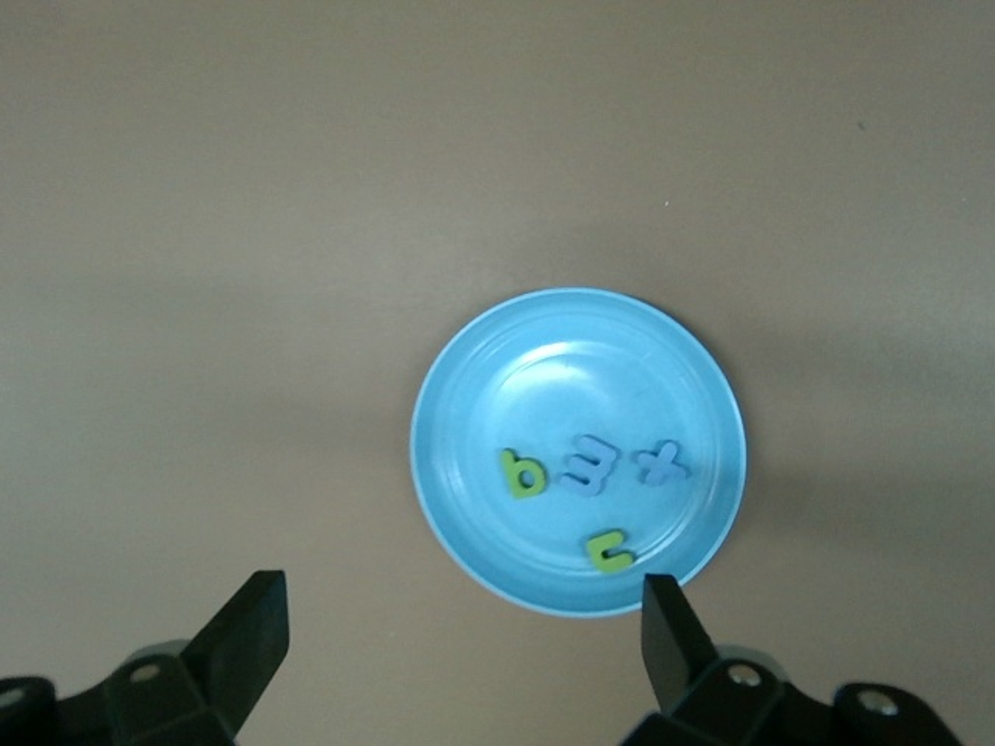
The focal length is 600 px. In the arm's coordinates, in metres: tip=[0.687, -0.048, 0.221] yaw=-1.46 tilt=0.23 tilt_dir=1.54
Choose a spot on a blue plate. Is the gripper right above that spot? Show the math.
Blue plate: pixel (579, 442)
Where the gripper would land: (565, 458)
Offset right in the picture ≈ 0.009 m
Offset up in the picture ≈ 0.011 m
Picture right, in the arm's axes = (cos(yaw), sin(yaw)) = (cos(-1.46), sin(-1.46)) = (0.111, -0.994)
Picture up, in the arm's axes = (-sin(yaw), cos(yaw)) = (0.994, 0.111)
Move = offset right × picture right + offset up × picture up = 0.009 × (0.111, -0.994) + 0.011 × (0.994, 0.111) = (0.012, -0.008) m
New position = tip + move = (0.687, -0.048) + (0.012, -0.008) = (0.699, -0.056) m
Distance to move = √(0.012² + (-0.008)²) = 0.014 m
Lined up (within 0.02 m)? 0.014 < 0.02, so yes
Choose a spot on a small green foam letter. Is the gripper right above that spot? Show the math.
Small green foam letter: pixel (523, 473)
Where the gripper would land: (565, 458)
Offset right in the picture ≈ -0.027 m
Offset up in the picture ≈ -0.010 m
Picture right, in the arm's axes = (cos(yaw), sin(yaw)) = (cos(-1.46), sin(-1.46)) = (0.111, -0.994)
Picture up, in the arm's axes = (-sin(yaw), cos(yaw)) = (0.994, 0.111)
Move = offset right × picture right + offset up × picture up = -0.027 × (0.111, -0.994) + (-0.010) × (0.994, 0.111) = (-0.013, 0.026) m
New position = tip + move = (0.687, -0.048) + (-0.013, 0.026) = (0.674, -0.022) m
Distance to move = √((-0.013)² + 0.026²) = 0.029 m
Lined up (within 0.02 m)? 0.029 ≥ 0.02, so no
